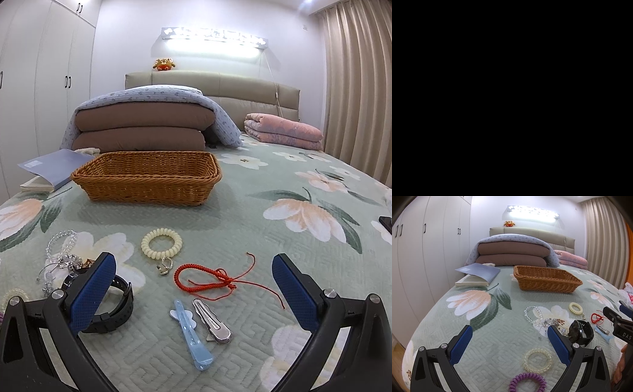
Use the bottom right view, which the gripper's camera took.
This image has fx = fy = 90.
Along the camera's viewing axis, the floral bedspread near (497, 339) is 165 mm out.
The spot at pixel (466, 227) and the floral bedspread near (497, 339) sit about 2126 mm from each other.
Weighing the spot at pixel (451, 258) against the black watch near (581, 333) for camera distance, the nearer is the black watch near (581, 333).
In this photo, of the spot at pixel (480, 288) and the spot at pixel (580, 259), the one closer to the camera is the spot at pixel (480, 288).
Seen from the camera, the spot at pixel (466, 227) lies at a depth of 1325 mm.
